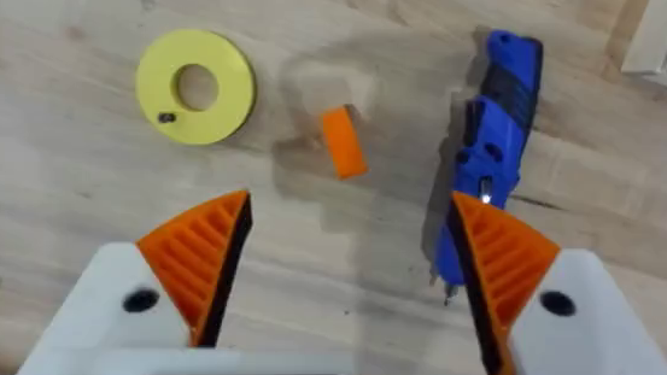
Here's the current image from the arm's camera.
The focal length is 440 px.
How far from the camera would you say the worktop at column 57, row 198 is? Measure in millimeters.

That's 379 mm.

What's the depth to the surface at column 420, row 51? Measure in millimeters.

362 mm, roughly.

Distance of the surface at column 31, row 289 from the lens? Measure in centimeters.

About 39.8 cm from the camera.

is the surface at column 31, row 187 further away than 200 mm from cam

yes

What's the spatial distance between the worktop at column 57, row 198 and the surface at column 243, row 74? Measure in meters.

They're about 0.195 m apart.

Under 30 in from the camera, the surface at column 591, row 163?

yes

